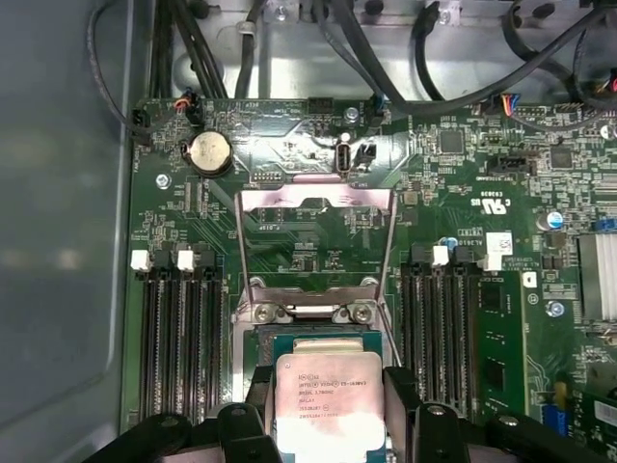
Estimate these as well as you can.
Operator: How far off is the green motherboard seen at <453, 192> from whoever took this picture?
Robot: 19.4 cm
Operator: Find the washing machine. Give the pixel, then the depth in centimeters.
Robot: The camera can't see the washing machine from here.
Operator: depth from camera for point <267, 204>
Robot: 14.4 cm
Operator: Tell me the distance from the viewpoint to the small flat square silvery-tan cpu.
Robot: 15.2 cm
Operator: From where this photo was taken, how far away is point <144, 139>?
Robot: 18.8 cm
